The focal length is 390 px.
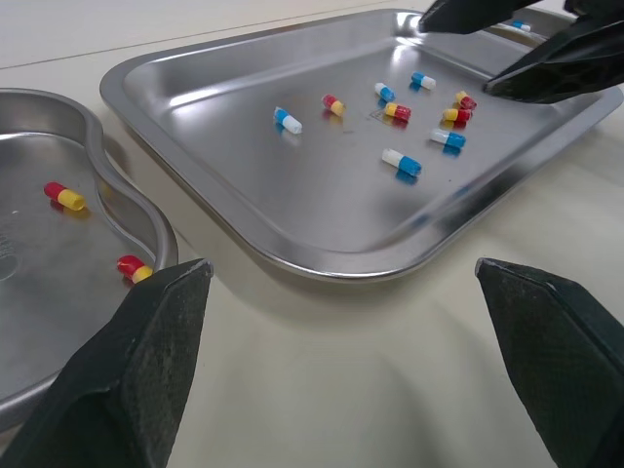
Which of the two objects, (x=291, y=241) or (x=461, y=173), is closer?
(x=291, y=241)

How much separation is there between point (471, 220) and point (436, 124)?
12.2cm

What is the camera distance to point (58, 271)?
138 mm

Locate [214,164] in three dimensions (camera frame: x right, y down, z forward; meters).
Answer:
(-0.051, -0.035, 0.197)

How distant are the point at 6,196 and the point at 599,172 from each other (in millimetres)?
315

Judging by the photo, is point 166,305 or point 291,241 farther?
point 291,241

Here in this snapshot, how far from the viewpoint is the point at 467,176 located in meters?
0.21

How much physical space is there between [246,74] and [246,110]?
0.142 ft

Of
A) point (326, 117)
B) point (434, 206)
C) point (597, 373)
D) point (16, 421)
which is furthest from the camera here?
point (326, 117)

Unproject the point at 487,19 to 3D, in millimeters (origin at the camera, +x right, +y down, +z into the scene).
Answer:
(91, -112, 202)

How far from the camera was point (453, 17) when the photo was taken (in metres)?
0.20

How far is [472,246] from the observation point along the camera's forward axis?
17.6 centimetres

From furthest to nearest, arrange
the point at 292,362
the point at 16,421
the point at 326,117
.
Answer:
the point at 326,117 → the point at 292,362 → the point at 16,421

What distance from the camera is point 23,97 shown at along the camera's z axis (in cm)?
18.7

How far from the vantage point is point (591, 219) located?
199 mm

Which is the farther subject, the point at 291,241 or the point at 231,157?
the point at 231,157

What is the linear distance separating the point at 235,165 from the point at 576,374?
169 mm

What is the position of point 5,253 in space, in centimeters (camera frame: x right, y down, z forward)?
(-11.6, 0.8, 14.3)

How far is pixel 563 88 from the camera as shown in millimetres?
149

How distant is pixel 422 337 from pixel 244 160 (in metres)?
0.12

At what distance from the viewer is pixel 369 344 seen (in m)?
0.14

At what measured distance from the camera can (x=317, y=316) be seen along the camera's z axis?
0.458 feet

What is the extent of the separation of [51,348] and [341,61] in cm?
28.5
